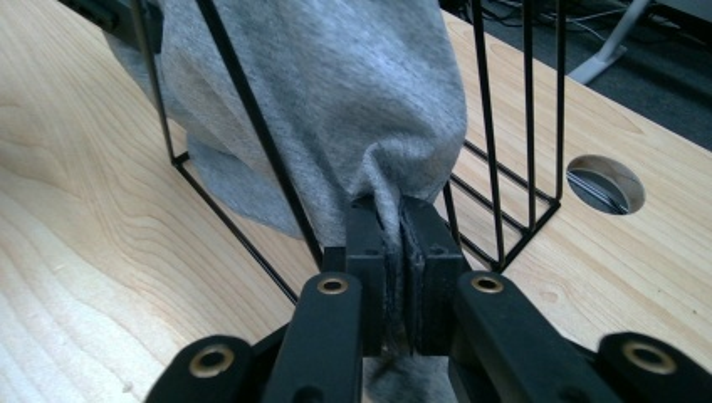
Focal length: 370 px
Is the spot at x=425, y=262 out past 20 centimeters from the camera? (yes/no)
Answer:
No
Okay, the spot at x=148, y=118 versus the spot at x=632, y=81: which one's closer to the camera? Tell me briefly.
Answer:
The spot at x=148, y=118, I think.
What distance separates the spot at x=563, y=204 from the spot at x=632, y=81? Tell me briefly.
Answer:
About 142.7 centimeters apart.
